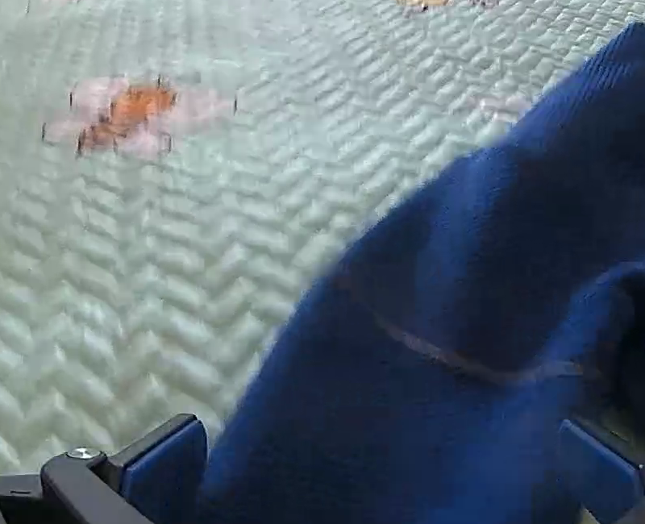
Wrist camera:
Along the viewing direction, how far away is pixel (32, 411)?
22.6cm.
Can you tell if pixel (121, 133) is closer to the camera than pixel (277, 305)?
No.
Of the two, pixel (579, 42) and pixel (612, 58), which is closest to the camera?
Pixel (612, 58).
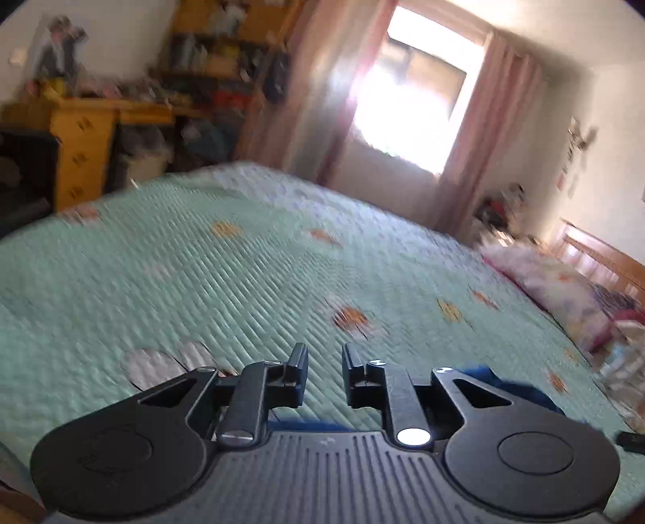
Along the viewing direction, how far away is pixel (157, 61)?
168.4cm.
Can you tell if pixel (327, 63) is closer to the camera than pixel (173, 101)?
No.
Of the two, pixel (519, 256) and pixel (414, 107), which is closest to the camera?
Pixel (519, 256).
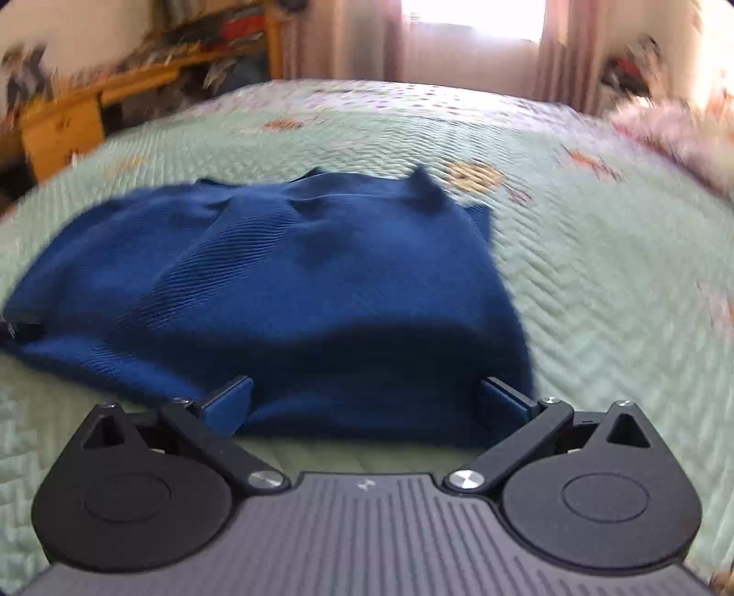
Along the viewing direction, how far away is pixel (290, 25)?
162.2cm.
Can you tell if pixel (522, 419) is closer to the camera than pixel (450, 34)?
Yes.
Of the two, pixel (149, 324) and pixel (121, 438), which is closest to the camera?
Pixel (121, 438).
